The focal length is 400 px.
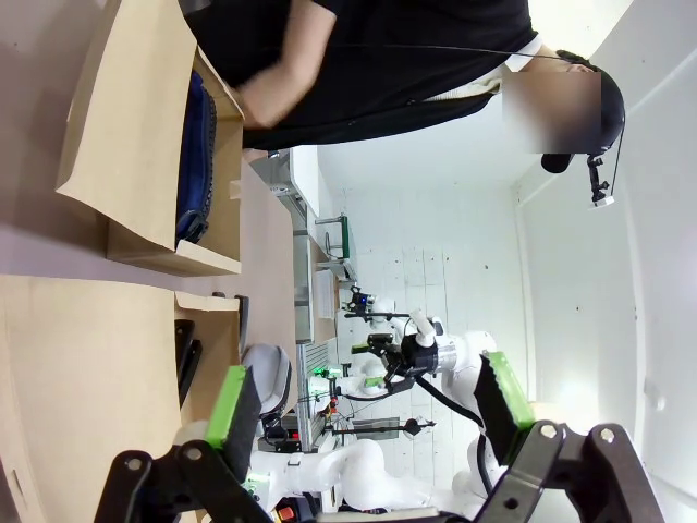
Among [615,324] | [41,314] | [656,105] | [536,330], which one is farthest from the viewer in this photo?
[536,330]

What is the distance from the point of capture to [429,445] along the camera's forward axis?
3.368 m

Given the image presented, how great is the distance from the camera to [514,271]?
3566mm

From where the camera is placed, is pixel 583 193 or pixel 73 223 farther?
pixel 583 193

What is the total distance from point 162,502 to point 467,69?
0.674 m

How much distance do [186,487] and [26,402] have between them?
0.157 meters

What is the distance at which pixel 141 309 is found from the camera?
27.9 cm

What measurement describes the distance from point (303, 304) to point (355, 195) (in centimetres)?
209.4

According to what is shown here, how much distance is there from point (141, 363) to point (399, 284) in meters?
3.507

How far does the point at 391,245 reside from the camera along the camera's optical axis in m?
3.797

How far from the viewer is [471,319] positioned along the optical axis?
3.550m

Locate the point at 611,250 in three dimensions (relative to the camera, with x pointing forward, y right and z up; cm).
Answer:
(207.7, 163.5, 10.7)

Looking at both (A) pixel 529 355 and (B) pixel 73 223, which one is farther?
(A) pixel 529 355

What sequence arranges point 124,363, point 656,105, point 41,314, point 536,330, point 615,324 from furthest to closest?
point 536,330
point 615,324
point 656,105
point 124,363
point 41,314

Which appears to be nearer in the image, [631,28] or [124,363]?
[124,363]

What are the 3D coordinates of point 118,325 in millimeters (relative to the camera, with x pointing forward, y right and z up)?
(250, -166, -42)

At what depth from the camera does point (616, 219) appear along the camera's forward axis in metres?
1.987

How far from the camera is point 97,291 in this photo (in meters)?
0.233

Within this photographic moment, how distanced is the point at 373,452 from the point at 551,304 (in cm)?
256.3

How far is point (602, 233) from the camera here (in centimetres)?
215.8

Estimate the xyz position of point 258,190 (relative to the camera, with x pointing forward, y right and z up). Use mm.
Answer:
(890, -208, 179)

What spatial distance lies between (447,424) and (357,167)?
2.507 m

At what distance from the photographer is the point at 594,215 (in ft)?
7.411
